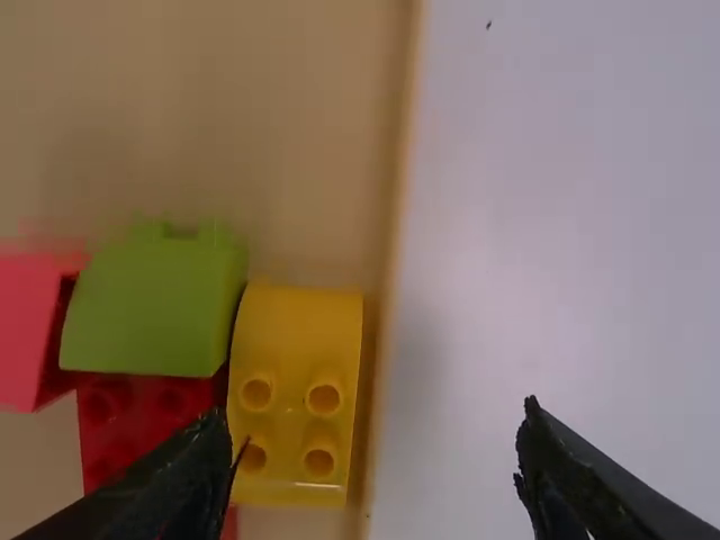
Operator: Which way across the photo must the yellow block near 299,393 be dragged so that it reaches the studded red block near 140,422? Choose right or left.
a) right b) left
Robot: b) left
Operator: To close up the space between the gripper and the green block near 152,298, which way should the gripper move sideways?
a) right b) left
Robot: b) left
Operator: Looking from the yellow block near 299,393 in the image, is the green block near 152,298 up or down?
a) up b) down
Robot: a) up
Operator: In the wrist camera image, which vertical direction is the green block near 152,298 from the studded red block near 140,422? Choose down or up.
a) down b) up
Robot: b) up
